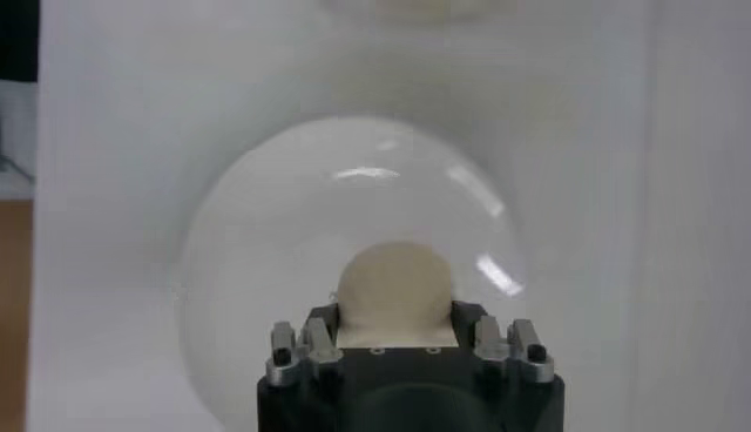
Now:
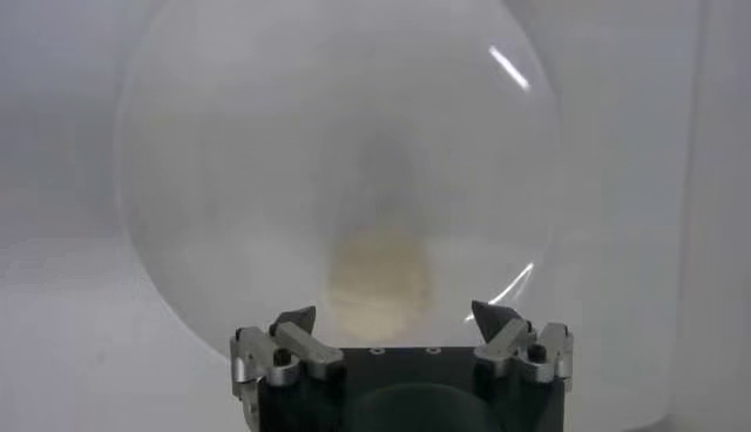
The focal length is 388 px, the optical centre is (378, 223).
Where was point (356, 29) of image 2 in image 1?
[363, 186]
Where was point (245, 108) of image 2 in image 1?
[274, 244]
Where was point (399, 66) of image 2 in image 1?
[396, 212]
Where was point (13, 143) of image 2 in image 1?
[99, 268]
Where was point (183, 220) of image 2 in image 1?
[219, 331]
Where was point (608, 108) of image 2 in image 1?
[567, 241]
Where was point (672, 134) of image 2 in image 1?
[622, 262]
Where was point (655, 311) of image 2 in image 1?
[609, 412]
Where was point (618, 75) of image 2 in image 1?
[575, 215]
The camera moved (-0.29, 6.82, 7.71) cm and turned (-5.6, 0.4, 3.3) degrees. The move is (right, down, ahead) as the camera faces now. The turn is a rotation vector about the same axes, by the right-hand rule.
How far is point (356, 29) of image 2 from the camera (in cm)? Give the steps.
Same point in image 1: (363, 186)
Lens distortion: small
With the camera's turn undone = (363, 186) rotated by (5.6, -0.4, -3.3) degrees = (357, 148)
Shift in y = 148 - 29 = 119 px
Pixels from centre = 148 - 223 = -75 px
Depth = (focal length * move down - pixels from centre * move ahead) / shift = (388 * 6.82 - (-75) * 7.71) / 119 = (2646.16 - (-578.25)) / 119 = 3224.41 / 119 = 27.1 cm
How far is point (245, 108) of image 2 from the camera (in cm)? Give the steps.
Same point in image 1: (274, 244)
Lens distortion: small
With the camera's turn undone = (274, 244) rotated by (5.6, -0.4, -3.3) degrees = (272, 212)
Shift in y = 212 - 108 = 104 px
Pixels from centre = 212 - 223 = -11 px
Depth = (focal length * move down - pixels from centre * move ahead) / shift = (388 * 6.82 - (-11) * 7.71) / 104 = (2646.16 - (-84.81)) / 104 = 2730.97 / 104 = 26.3 cm
